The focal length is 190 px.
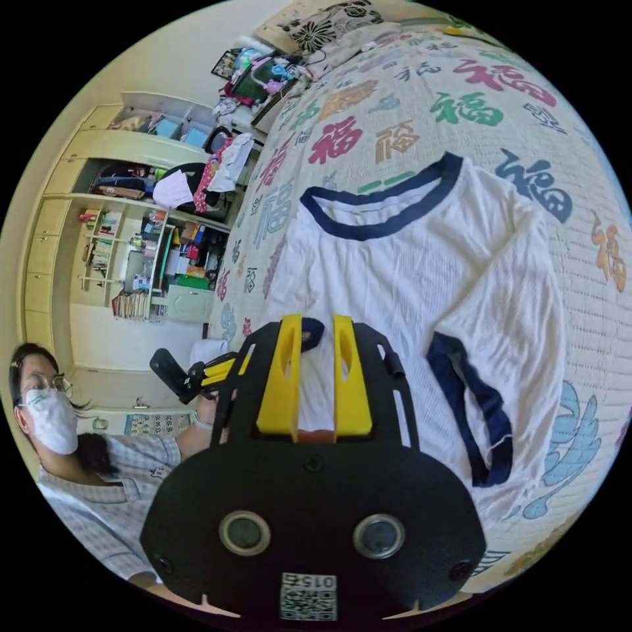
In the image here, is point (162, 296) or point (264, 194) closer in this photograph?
point (264, 194)

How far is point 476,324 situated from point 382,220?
0.135 m

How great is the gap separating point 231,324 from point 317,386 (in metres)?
0.338

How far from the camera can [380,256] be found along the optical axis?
0.173 meters

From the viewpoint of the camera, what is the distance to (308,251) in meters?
0.255

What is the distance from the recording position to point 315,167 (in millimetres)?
267

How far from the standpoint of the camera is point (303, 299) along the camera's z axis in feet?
0.835

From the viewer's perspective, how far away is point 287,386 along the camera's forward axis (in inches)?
2.88

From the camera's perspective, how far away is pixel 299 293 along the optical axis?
0.262 m

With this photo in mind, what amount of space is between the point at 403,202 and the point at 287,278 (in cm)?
19.7

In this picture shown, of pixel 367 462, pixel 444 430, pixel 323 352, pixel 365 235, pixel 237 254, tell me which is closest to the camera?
pixel 367 462

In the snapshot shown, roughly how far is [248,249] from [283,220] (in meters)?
0.151

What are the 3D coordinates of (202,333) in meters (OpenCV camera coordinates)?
(-1.651, 0.174, 2.370)

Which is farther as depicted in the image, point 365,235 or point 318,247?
point 318,247

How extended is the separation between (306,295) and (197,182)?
57.99 inches

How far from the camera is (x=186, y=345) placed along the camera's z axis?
2148 mm

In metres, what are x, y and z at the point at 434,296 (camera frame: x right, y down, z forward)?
(0.096, -0.020, 0.133)

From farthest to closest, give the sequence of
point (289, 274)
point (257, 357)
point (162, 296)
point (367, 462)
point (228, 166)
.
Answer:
point (162, 296)
point (228, 166)
point (289, 274)
point (257, 357)
point (367, 462)

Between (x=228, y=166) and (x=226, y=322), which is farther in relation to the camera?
(x=228, y=166)

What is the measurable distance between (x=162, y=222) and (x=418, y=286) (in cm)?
221.7

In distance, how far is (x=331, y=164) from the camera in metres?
0.239

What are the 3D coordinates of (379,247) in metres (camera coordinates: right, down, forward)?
(0.063, -0.074, 0.174)

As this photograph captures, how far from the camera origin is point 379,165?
17.5 centimetres
